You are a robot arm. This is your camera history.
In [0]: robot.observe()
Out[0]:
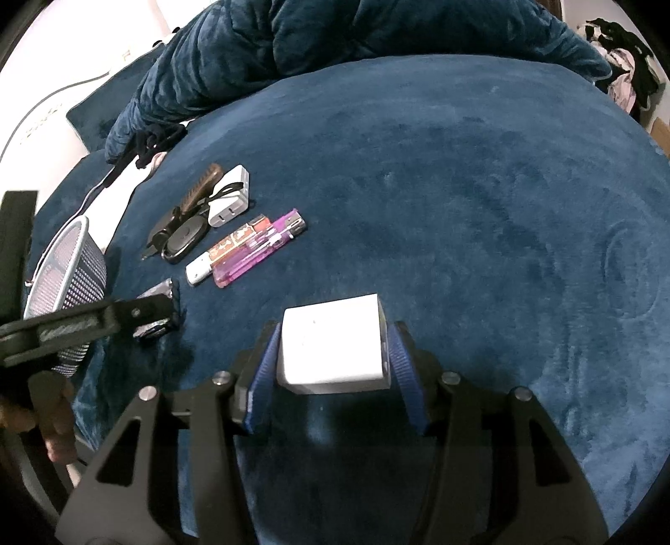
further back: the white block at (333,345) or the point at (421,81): the point at (421,81)
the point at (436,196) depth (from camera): 6.2 in
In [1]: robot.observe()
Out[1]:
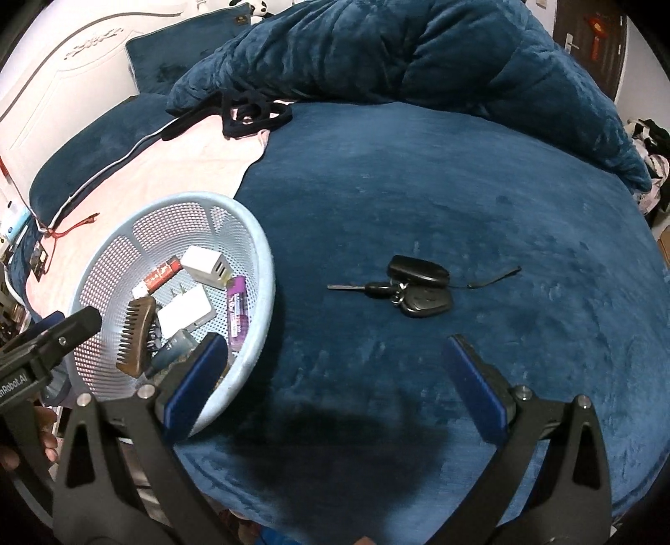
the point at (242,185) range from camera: 14.5 in
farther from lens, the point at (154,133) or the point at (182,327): the point at (154,133)
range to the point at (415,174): 14.1 in
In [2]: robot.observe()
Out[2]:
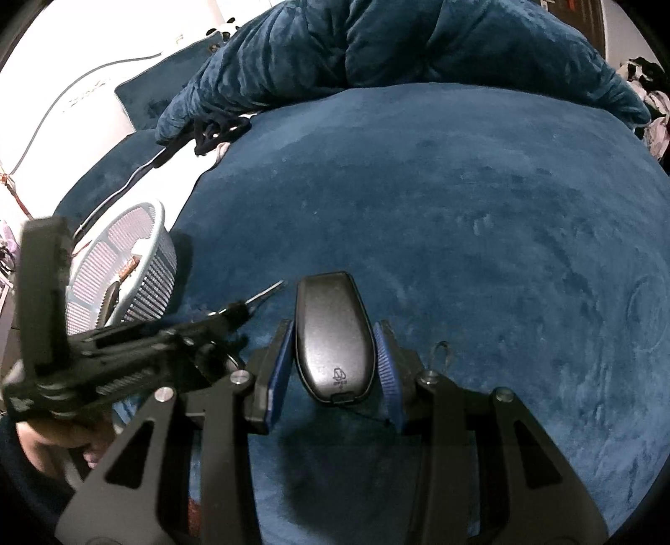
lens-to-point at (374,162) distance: 11.9 in
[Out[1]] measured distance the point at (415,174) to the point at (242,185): 10.5 in
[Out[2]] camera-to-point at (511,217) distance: 7.6 in
